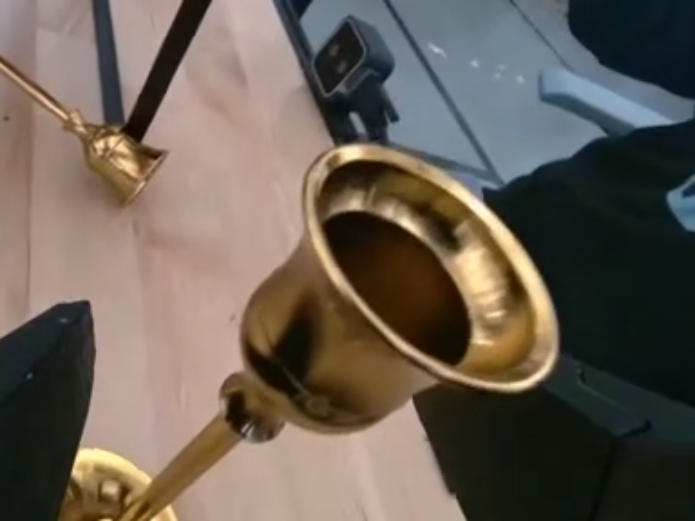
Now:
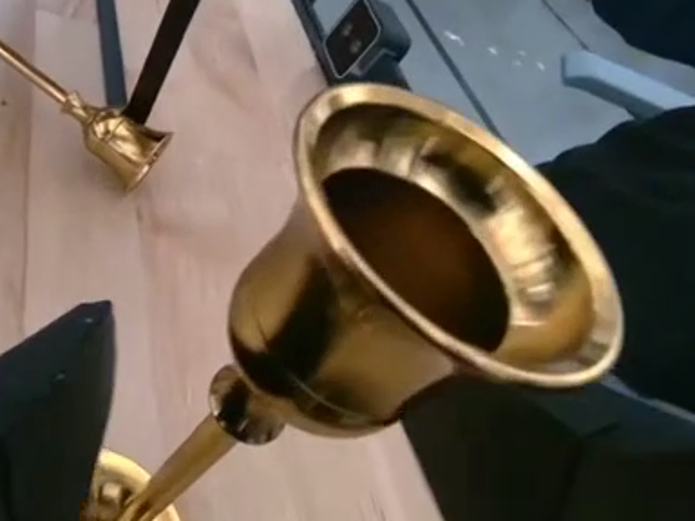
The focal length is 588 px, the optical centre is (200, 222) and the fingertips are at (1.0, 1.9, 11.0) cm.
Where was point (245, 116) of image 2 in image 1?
[236, 133]
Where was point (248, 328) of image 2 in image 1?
[259, 341]
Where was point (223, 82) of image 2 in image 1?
[216, 100]
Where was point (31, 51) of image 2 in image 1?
[33, 69]
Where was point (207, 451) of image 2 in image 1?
[211, 450]
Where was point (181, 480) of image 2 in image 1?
[185, 478]
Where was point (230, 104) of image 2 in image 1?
[223, 121]
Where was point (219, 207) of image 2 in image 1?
[213, 221]
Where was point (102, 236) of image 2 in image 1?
[101, 248]
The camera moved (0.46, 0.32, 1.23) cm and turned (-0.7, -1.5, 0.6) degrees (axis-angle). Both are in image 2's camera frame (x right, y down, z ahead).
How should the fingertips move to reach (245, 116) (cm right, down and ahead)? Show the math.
Match in image 1: (236, 133)
Lens distortion: small
Without the rotation = (236, 133) rotated by (0.7, 1.5, -0.6) degrees = (251, 125)
Parallax in y = 125 - 116 = 9 px, too small to triangulate
Depth ≈ 34.3 cm
Right of the camera = (x - centre x) * depth / focal length = (245 - 200) * 34.3 / 588 = 2.6 cm
Down from the camera = (y - centre y) * depth / focal length = (116 - 222) * 34.3 / 588 = -6.2 cm
From the fingertips = (right, down, depth) - fingertips = (2.6, -6.2, 34.3) - (1.0, 1.9, 11.0) = (1.6, -8.1, 23.3) cm
Between the fingers? no
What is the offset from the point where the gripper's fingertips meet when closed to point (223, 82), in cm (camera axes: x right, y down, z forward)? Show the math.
Match in image 1: (216, 100)
Lens distortion: small
Without the rotation = (216, 100) rotated by (0.7, 1.5, -0.6) degrees = (230, 92)
Parallax in y = 92 - 82 = 10 px
Pixels from centre = 92 - 222 = -130 px
Depth = (focal length * move down - pixels from centre * move ahead) / parallax = (588 * 0.32 - (-130) * 1.23) / 10 = (188.16 - (-159.9)) / 10 = 348.06 / 10 = 34.8 cm
Right of the camera = (x - centre x) * depth / focal length = (223 - 200) * 34.8 / 588 = 1.4 cm
Down from the camera = (y - centre y) * depth / focal length = (82 - 222) * 34.8 / 588 = -8.3 cm
From the fingertips = (right, down, depth) - fingertips = (1.4, -8.3, 34.8) - (1.0, 1.9, 11.0) = (0.4, -10.2, 23.8) cm
Between the fingers? no
